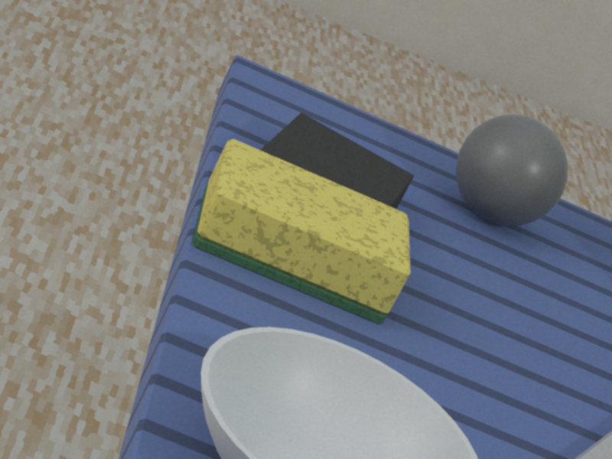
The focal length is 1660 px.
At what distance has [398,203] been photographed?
0.946m

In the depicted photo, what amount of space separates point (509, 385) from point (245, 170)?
0.558 ft

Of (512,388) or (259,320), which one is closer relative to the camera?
(259,320)

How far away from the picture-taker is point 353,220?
2.731 ft

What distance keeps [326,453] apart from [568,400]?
0.633 ft

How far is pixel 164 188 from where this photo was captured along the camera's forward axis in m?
2.418

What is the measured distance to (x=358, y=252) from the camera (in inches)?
31.79

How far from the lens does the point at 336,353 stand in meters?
0.713

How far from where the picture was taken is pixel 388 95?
10.370 feet

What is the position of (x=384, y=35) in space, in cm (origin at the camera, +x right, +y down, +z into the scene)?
(16.1, -39.9, 341.8)

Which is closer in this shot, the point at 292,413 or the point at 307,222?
the point at 292,413

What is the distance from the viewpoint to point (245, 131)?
95.8 cm

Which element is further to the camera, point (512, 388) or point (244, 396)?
point (512, 388)

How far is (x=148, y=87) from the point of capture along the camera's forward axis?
2702 mm

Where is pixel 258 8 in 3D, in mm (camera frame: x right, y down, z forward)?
(-94, -433, 3258)

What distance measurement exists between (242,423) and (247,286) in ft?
0.422

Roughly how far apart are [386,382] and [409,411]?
1.6 cm
